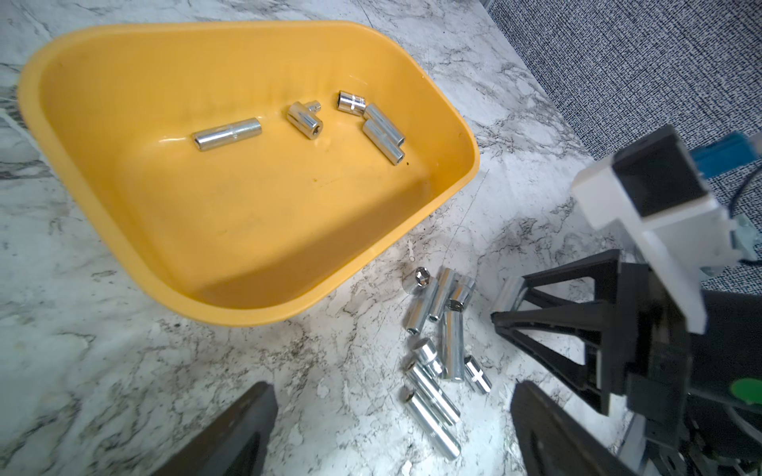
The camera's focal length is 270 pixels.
Which of the short socket at (480, 382) or the chrome socket at (226, 134) would come nearer the other if slid rightward in the camera's view?
The chrome socket.

Does nudging the chrome socket at (226, 134) on its left side, as the camera sees it, move it farther or closer, relative to the short socket at (480, 382)?
Closer.

